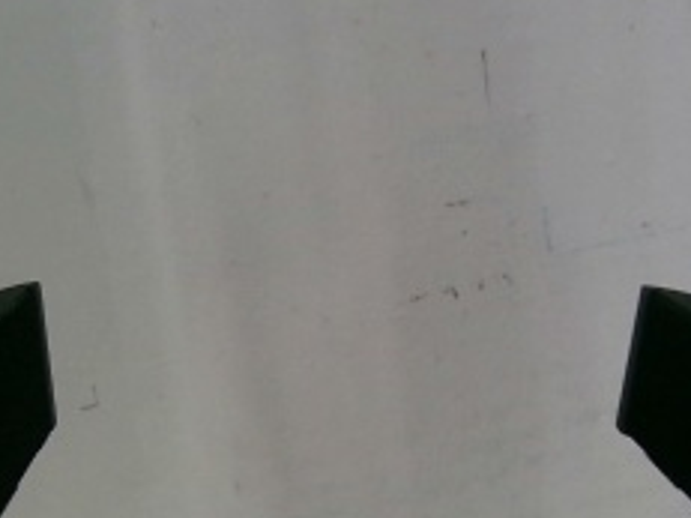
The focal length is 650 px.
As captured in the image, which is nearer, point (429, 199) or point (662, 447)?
point (662, 447)

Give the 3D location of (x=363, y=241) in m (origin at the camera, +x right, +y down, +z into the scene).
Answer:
(0.005, -0.005, 0.201)

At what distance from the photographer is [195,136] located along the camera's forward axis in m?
0.19

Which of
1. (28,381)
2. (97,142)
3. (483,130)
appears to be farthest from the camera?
(483,130)

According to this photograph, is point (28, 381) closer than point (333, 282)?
Yes

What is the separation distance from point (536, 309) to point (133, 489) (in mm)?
140

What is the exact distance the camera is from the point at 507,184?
0.21 meters

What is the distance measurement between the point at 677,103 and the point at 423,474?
0.463 ft

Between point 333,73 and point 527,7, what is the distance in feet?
0.20

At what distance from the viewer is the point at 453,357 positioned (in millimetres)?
211

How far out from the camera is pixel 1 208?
7.13 inches

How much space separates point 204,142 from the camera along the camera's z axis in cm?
19.0

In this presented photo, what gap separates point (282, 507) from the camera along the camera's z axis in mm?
206

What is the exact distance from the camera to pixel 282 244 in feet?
0.65

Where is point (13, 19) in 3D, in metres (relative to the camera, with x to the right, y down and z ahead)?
(-0.094, -0.068, 0.177)

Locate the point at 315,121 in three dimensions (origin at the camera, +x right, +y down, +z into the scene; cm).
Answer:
(-0.9, -4.1, 19.5)

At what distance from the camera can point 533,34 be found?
0.20m

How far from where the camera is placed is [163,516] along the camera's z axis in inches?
7.87

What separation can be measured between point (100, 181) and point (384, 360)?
0.337ft

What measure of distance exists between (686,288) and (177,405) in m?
0.17

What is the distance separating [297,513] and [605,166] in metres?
0.15

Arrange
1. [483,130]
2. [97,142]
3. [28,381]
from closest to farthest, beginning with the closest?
[28,381] → [97,142] → [483,130]

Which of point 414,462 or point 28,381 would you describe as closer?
point 28,381
